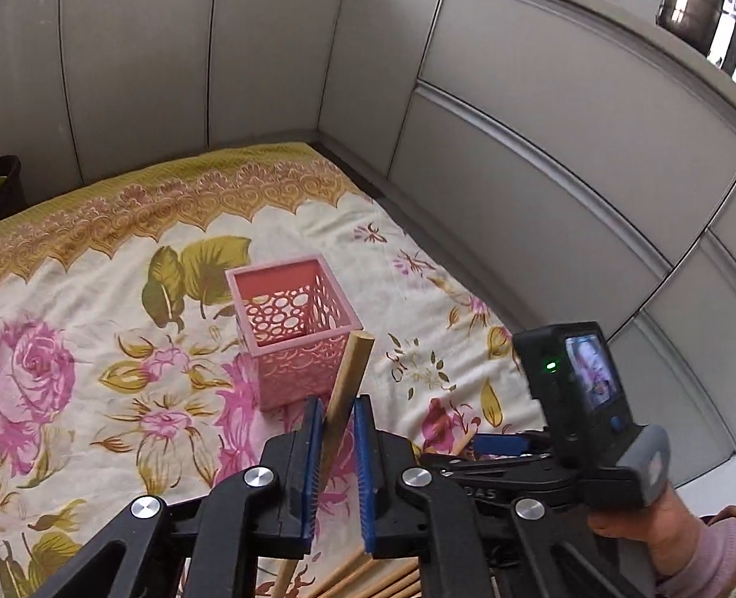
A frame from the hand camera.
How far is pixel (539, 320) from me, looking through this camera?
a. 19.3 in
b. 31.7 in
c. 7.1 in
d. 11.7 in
b.
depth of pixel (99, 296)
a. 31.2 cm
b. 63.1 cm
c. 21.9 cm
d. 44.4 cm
a.
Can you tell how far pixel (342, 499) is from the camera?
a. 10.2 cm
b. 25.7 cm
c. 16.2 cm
b.
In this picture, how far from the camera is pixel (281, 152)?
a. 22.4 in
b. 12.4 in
a.
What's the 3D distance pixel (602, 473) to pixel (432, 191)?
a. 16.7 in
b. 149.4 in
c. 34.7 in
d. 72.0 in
c.
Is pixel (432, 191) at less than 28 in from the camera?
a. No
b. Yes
a.
